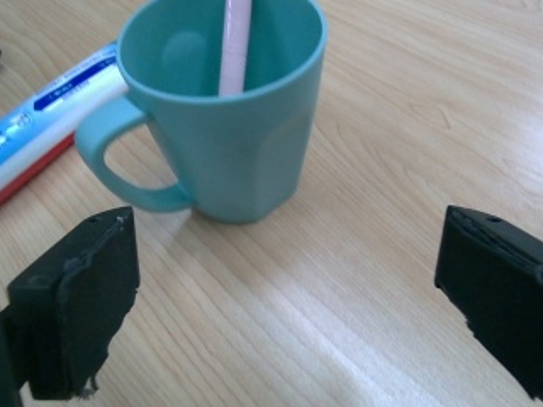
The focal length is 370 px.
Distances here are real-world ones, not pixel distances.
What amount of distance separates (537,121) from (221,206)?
0.22 metres

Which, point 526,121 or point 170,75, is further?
point 526,121

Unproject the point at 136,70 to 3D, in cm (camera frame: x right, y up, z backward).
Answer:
(-6.1, 6.0, -16.2)

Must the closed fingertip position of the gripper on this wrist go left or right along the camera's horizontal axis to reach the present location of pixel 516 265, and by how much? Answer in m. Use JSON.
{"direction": "right", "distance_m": 0.042}

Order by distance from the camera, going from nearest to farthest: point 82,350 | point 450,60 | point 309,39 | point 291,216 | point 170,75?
point 82,350 < point 309,39 < point 170,75 < point 291,216 < point 450,60

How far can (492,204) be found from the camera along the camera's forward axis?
22.0cm

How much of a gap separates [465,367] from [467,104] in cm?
17.9

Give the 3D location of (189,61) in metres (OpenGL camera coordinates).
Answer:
(-0.044, 0.076, -0.196)

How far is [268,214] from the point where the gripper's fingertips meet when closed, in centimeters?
10.7

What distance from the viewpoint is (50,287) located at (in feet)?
0.19

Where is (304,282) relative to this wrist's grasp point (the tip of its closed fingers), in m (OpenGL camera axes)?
(0.013, -0.035, -0.084)

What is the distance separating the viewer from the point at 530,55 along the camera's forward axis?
0.29 meters

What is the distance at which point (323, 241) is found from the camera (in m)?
0.21

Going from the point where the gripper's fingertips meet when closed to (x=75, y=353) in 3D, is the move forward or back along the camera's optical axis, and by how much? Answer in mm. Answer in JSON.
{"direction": "back", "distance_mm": 49}

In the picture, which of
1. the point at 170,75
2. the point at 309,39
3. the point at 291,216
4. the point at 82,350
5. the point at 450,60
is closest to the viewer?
the point at 82,350

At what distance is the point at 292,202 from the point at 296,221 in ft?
0.04

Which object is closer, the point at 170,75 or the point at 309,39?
the point at 309,39

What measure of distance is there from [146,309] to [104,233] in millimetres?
127

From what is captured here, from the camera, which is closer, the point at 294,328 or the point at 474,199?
the point at 294,328

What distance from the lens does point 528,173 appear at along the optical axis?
23.1 centimetres

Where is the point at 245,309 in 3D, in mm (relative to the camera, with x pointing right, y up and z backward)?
(-14, -55, -190)

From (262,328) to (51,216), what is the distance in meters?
0.15

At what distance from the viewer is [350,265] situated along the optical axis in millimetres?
201

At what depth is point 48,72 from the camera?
30.1 centimetres

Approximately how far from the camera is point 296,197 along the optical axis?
0.742 ft

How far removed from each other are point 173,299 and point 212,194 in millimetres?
60

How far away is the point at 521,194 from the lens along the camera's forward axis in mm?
223
